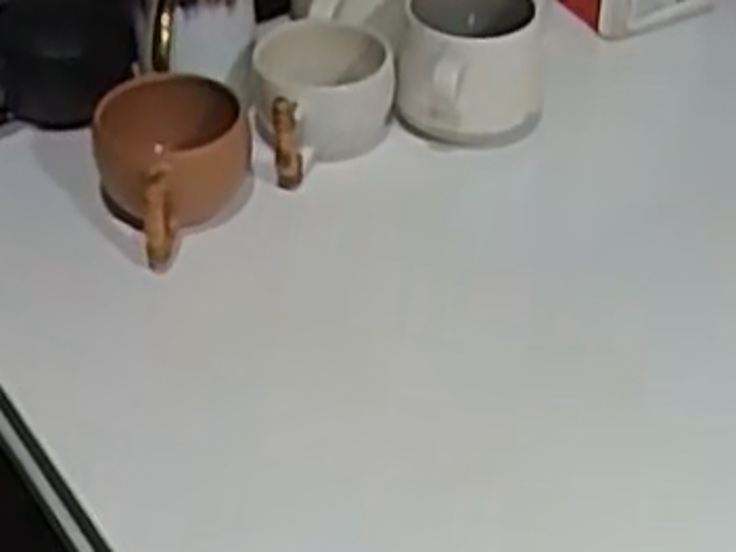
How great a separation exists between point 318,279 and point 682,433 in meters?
0.263

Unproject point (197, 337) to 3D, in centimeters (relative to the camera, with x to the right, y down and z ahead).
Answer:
(-11.3, 4.1, 86.7)

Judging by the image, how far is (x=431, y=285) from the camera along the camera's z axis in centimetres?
80.4

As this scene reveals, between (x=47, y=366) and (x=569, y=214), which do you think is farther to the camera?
(x=47, y=366)

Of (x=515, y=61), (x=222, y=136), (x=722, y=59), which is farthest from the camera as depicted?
(x=722, y=59)

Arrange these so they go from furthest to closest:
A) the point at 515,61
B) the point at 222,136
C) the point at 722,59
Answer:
1. the point at 722,59
2. the point at 515,61
3. the point at 222,136

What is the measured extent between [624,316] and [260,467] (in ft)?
0.912

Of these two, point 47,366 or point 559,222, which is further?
point 47,366

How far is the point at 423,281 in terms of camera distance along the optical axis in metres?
0.803

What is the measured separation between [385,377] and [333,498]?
112 millimetres

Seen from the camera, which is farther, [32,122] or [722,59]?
[722,59]

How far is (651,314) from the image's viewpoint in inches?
33.72

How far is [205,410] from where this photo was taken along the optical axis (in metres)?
0.897

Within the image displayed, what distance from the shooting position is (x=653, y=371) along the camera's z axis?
85.6 cm

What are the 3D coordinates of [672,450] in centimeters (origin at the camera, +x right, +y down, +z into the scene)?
(20.1, 11.5, 84.7)

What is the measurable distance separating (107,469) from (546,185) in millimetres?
379

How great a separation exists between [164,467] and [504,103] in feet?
1.205

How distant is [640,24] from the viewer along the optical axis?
87.3 cm

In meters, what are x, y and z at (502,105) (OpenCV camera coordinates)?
(0.079, -0.100, 0.754)

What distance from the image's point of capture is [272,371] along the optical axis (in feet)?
2.840

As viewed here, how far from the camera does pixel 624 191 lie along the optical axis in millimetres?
812

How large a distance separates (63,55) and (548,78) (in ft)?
0.936

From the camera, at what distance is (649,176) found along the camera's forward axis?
2.691 ft
